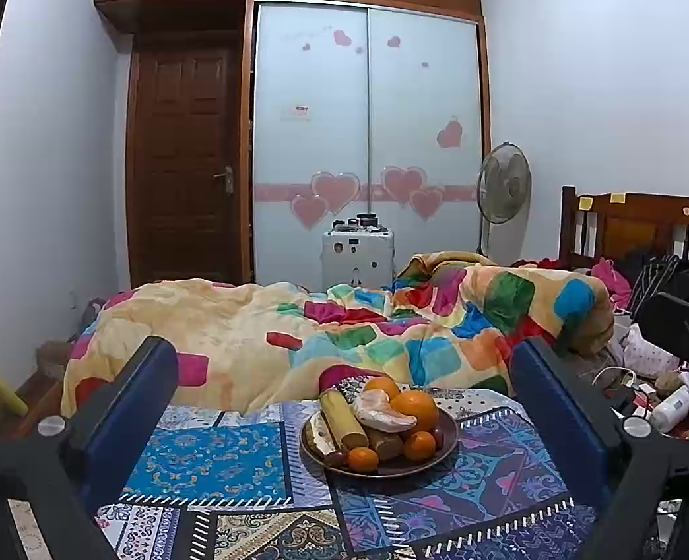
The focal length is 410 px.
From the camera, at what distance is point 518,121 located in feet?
6.771

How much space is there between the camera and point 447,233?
245.9 cm

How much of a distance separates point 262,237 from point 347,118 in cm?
84.7

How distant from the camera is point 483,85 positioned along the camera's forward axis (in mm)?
2298

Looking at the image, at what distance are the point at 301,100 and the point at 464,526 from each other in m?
2.252

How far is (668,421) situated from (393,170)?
2004 millimetres

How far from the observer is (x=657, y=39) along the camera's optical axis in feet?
3.271

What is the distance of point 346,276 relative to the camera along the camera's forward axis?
2.030 metres

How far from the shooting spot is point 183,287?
1081mm

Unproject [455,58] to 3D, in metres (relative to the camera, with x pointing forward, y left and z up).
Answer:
(2.237, -0.719, 1.392)

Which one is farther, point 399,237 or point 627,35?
point 399,237

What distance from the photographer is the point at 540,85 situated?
71.19 inches

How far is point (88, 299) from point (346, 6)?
2.407m

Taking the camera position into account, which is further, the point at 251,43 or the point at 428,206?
the point at 428,206

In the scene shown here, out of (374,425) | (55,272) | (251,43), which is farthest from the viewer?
(251,43)

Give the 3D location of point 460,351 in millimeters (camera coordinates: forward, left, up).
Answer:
(847, -250, -160)

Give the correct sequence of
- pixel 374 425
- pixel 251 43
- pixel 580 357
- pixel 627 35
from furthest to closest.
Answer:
pixel 251 43 → pixel 627 35 → pixel 580 357 → pixel 374 425

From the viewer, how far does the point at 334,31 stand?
2.083 meters

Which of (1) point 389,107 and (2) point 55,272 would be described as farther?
(1) point 389,107

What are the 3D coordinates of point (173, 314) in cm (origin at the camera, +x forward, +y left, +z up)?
(88.6, 39.6, -9.0)

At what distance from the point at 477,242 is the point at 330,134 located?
3.746 feet

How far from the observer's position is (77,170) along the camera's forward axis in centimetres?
193.1

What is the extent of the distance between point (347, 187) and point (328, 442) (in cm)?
199.5
